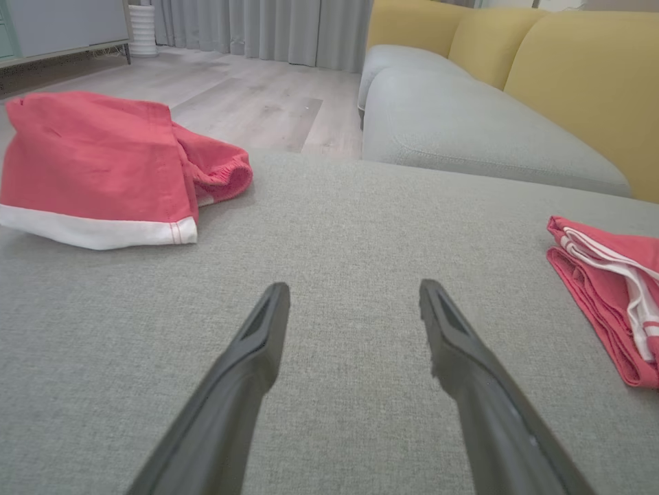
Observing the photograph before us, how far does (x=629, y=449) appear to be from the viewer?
0.171m

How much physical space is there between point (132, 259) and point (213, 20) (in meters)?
4.003

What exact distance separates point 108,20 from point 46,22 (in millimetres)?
590

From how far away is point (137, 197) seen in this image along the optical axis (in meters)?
0.264

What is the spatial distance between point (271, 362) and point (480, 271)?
237mm

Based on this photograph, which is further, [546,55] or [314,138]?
[314,138]

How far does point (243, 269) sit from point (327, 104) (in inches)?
88.15

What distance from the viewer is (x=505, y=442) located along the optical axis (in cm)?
5.7

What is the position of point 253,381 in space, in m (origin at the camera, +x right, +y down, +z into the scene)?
(-0.017, 0.030, 0.076)

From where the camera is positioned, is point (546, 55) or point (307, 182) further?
point (546, 55)

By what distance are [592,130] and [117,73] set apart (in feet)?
9.187

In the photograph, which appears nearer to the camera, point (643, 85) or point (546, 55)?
point (643, 85)

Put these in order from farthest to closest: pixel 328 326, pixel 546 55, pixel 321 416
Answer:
pixel 546 55 → pixel 328 326 → pixel 321 416

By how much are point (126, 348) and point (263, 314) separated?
0.158 metres

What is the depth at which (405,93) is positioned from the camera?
1.008m

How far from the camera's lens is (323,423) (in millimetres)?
177

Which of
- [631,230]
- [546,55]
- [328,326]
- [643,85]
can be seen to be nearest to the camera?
[328,326]

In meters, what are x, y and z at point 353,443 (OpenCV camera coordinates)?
(0.012, 0.103, 0.170)

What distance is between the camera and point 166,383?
0.188 meters

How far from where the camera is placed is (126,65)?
2.650 meters

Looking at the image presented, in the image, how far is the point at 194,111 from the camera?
73.47 inches

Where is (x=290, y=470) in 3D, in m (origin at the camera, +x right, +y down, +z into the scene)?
(-0.019, 0.110, 0.160)

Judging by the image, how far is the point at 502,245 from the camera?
30.5 cm
